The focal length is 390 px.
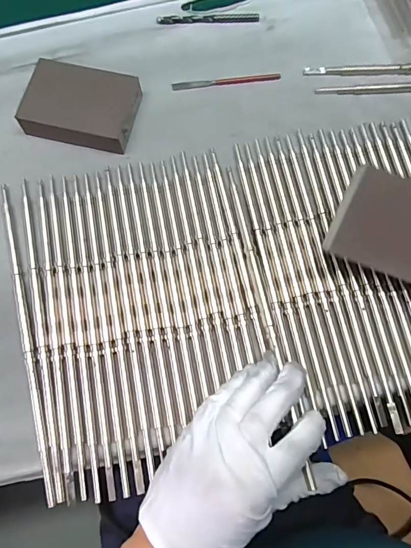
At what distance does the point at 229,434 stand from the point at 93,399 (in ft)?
0.369

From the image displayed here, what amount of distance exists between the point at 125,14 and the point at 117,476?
0.442 meters

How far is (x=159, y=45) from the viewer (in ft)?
1.300

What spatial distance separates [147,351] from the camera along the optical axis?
30.8 cm

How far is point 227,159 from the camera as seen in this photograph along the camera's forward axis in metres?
0.360

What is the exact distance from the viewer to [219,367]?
0.305m

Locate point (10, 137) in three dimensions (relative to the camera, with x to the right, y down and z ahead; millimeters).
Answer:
(-183, -128, 362)

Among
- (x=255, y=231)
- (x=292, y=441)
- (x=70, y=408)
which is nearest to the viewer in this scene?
(x=292, y=441)

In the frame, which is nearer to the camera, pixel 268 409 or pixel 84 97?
pixel 268 409

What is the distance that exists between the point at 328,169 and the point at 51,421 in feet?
1.036

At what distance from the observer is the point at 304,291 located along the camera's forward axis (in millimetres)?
322

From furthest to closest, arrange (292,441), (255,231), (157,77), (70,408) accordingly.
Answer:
(157,77) > (255,231) > (70,408) > (292,441)

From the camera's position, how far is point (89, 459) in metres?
0.285

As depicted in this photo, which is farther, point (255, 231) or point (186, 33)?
point (186, 33)

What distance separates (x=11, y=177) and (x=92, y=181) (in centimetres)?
7.4

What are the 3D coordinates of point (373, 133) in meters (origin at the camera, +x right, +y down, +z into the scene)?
(0.160, -0.134, 0.368)

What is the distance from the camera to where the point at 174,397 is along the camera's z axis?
0.298 meters

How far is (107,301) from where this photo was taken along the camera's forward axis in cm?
31.8

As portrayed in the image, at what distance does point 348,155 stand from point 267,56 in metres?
0.134

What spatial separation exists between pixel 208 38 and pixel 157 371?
1.103 ft

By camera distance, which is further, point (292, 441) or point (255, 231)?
point (255, 231)

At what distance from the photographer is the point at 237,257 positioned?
12.96 inches

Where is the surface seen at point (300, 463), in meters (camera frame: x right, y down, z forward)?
(0.060, 0.120, 0.244)
